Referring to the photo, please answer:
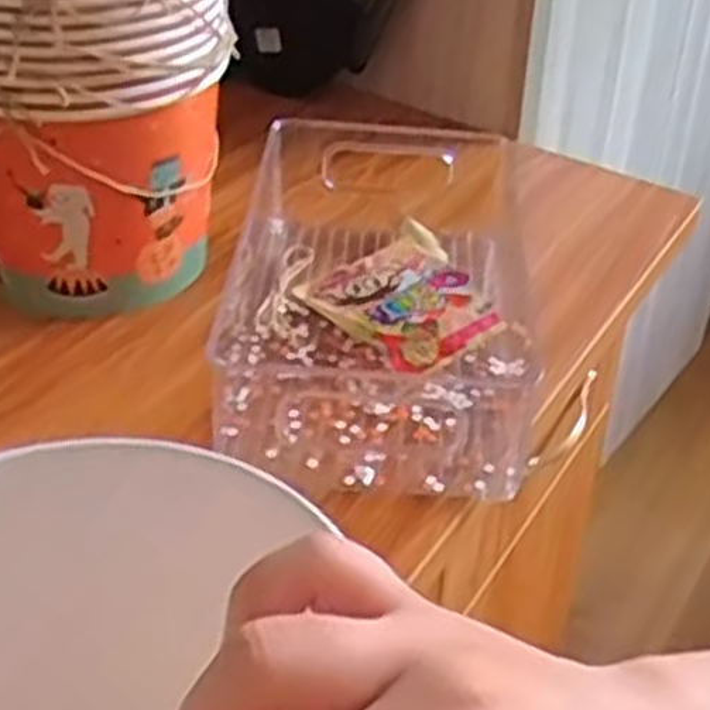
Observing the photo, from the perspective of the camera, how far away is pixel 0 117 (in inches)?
21.41

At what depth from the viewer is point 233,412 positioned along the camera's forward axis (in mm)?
563

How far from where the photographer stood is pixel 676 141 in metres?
1.25

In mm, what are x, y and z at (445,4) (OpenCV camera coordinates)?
(67, -260, 791)

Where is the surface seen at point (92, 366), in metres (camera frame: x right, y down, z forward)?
(-0.140, 0.005, 0.600)

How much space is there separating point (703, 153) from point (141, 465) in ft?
3.62

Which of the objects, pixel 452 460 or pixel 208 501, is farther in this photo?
pixel 452 460

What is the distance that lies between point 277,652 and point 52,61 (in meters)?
0.38

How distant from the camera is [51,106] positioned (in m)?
0.53

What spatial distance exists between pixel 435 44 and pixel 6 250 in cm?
37.0

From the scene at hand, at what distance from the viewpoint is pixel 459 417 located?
56.1 centimetres

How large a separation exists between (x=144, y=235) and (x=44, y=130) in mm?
88

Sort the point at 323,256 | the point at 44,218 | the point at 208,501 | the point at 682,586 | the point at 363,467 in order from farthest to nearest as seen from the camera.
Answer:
1. the point at 682,586
2. the point at 323,256
3. the point at 44,218
4. the point at 363,467
5. the point at 208,501

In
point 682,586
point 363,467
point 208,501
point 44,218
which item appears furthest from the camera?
point 682,586

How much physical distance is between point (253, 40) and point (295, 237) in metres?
0.24

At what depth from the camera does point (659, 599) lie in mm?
1772

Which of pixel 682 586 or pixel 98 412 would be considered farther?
pixel 682 586

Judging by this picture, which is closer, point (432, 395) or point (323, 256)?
point (432, 395)

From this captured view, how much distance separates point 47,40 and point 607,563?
1.44 metres

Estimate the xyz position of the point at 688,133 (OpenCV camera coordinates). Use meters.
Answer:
(0.390, -0.259, 1.234)

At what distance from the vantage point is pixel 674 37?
109.1 cm

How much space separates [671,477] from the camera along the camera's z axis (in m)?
1.74

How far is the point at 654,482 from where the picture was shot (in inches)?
68.57
